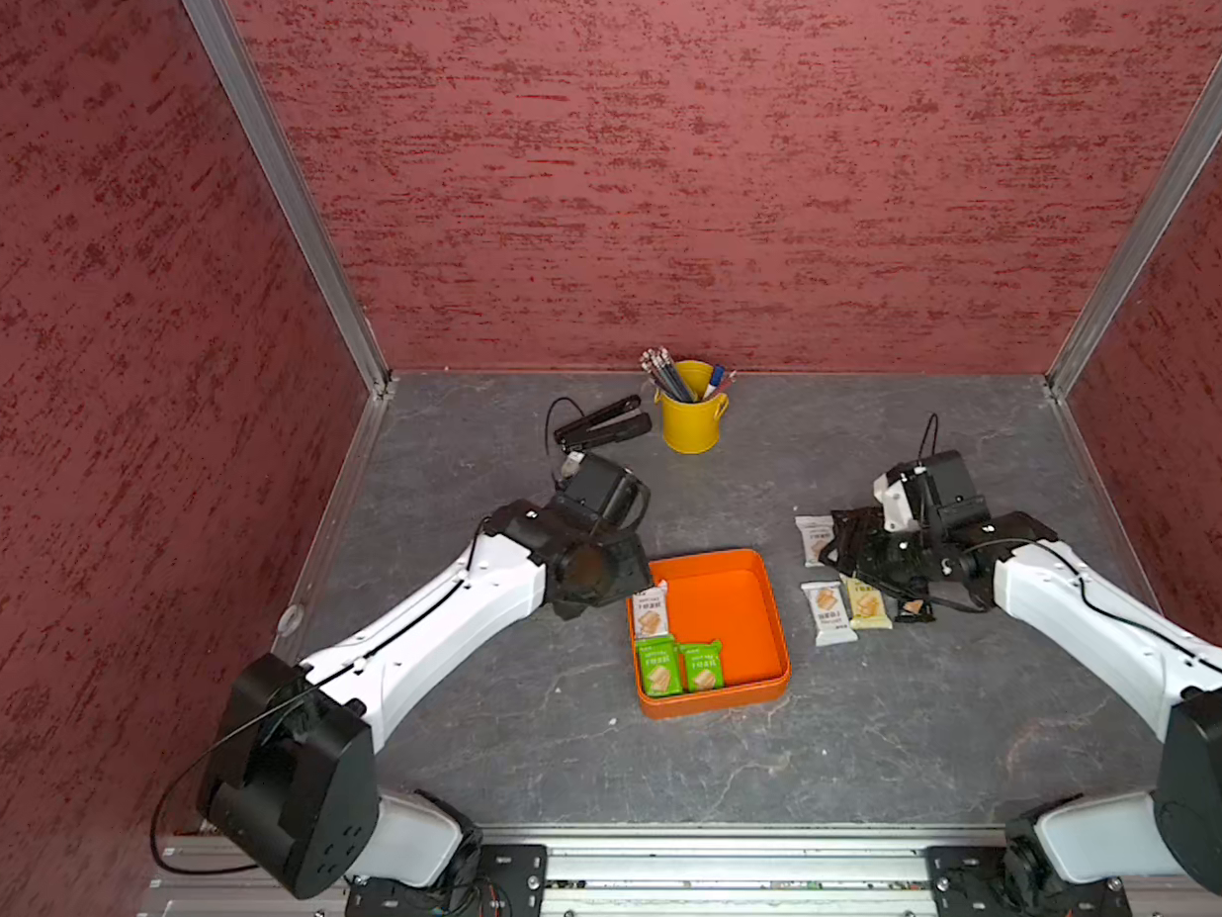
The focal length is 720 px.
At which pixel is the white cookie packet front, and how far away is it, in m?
(827, 607), 0.946 m
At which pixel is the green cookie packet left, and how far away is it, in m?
(659, 655), 0.883 m
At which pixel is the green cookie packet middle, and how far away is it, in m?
(704, 660), 0.898 m
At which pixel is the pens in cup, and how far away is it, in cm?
(656, 361), 101.6 cm
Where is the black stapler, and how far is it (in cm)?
(625, 417), 114.9 cm
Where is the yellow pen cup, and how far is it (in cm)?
(689, 426), 109.3 cm
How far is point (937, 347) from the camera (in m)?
1.234
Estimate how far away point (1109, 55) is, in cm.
86.5
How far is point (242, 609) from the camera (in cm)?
90.4
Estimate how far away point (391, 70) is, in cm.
87.5
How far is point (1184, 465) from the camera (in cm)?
97.5
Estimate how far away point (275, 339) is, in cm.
96.9
